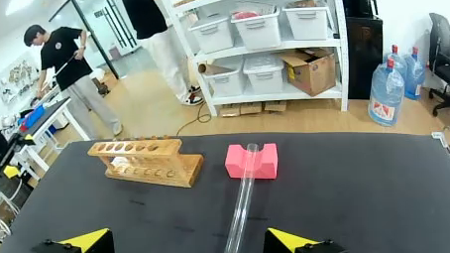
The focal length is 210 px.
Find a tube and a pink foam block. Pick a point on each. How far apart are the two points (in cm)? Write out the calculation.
Tube: pixel (237, 230), depth ≈ 27.3 cm
Pink foam block: pixel (265, 161), depth ≈ 29.9 cm
Offset in the image plane ≈ 10.6 cm
Depth offset = 29.9 - 27.3 = 2.6 cm
Total distance = √(offset in the image plane² + depth offset²) = √(10.6² + 2.6²) = 10.9 cm
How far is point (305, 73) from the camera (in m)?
1.223
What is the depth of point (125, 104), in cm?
293.0
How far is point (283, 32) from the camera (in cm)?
121.6
